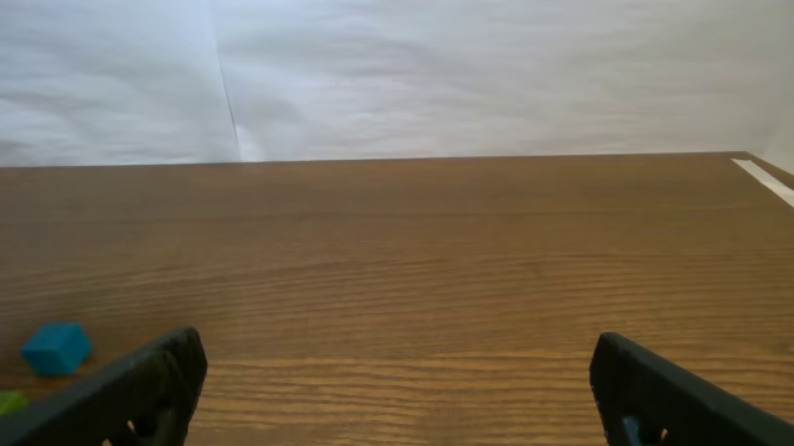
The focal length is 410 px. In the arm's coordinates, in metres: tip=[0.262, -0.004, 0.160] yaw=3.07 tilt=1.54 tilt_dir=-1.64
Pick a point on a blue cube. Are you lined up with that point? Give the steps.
Blue cube: pixel (56, 349)
Spot straight below the gripper: below the image
Gap right in the image ≈ -0.250 m
Gap up in the image ≈ 0.132 m
Image right, in the arm's axes = (cos(yaw), sin(yaw)) = (cos(3.07), sin(3.07)) = (-0.997, 0.072)
Image up, in the arm's axes = (-sin(yaw), cos(yaw)) = (-0.072, -0.997)
Move = gap right × image right + gap up × image up = -0.250 × (-0.997, 0.072) + 0.132 × (-0.072, -0.997) = (0.240, -0.150) m
Goal = tip + move = (0.262, -0.004) + (0.240, -0.150) = (0.502, -0.154) m
Length of the move = √(0.240² + (-0.150)²) = 0.283 m
Lined up (within 0.02 m)? 0.283 ≥ 0.02, so no
